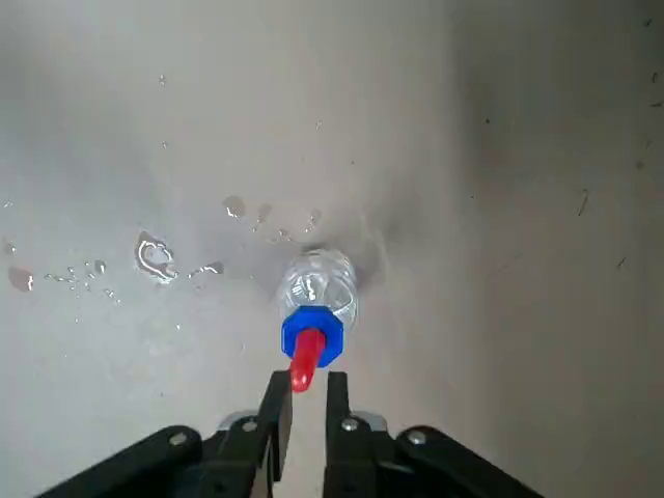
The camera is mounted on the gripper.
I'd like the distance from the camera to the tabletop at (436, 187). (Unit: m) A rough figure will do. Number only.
0.30

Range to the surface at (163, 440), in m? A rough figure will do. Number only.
0.10

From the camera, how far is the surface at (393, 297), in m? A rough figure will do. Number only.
0.33

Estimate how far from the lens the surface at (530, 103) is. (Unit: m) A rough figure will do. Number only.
0.29

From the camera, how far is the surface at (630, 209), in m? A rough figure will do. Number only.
0.30

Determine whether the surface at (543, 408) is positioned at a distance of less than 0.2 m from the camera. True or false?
false

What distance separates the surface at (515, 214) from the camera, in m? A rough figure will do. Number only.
0.31

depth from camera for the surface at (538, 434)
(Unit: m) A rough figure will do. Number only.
0.35

